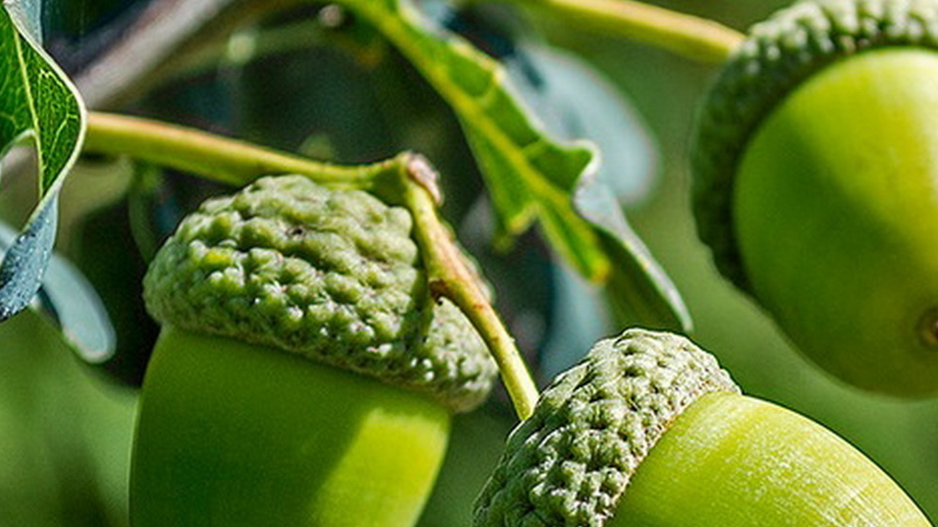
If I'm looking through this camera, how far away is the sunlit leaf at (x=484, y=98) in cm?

15.7 cm.

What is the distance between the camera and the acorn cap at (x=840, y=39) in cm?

16.7 cm.

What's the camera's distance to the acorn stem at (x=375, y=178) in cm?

15.2 cm.

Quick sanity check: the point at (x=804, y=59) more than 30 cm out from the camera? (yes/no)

No.

